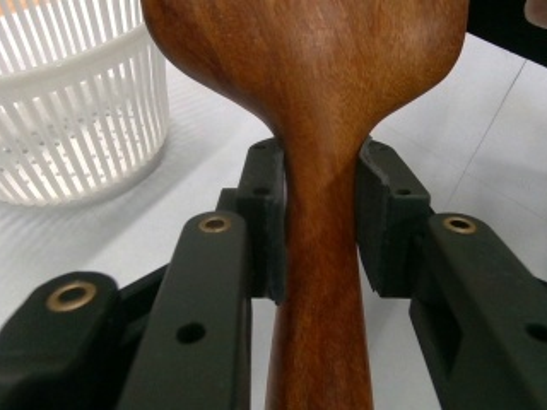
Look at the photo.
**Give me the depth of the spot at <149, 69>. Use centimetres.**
The spot at <149, 69> appears at a camera distance of 20.2 cm.

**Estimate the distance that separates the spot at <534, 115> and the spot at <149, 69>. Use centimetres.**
The spot at <534, 115> and the spot at <149, 69> sit about 37.0 cm from each other.

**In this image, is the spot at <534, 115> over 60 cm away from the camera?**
Nope.

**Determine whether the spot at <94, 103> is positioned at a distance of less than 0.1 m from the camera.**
Nope.

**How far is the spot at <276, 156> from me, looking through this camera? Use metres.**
From where the picture was taken, the spot at <276, 156> is about 0.104 m away.

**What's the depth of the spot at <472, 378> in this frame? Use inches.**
The camera sees the spot at <472, 378> at a depth of 2.2 in.

